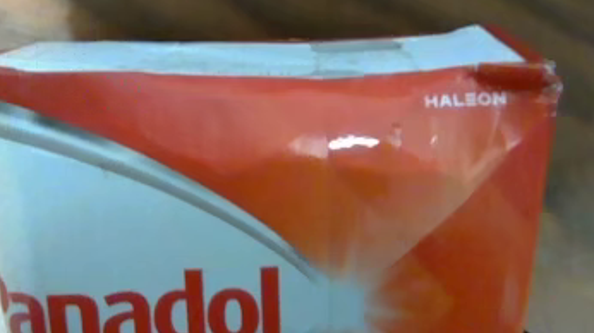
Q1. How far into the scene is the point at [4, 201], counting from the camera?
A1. The camera is separated from the point at [4, 201] by 59 millimeters.

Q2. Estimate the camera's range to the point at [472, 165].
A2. The point at [472, 165] has a depth from the camera of 62 millimeters.

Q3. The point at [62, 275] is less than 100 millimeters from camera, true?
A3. Yes.

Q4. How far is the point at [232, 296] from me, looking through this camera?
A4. The photo places the point at [232, 296] at a depth of 62 millimeters.

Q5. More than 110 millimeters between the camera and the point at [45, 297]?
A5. No.

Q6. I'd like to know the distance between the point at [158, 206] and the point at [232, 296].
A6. The distance from the point at [158, 206] to the point at [232, 296] is 13 millimeters.

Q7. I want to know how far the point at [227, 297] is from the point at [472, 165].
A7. The real-world distance between the point at [227, 297] and the point at [472, 165] is approximately 31 millimeters.

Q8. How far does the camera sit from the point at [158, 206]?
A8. As far as I can tell, the point at [158, 206] is 59 millimeters from the camera.

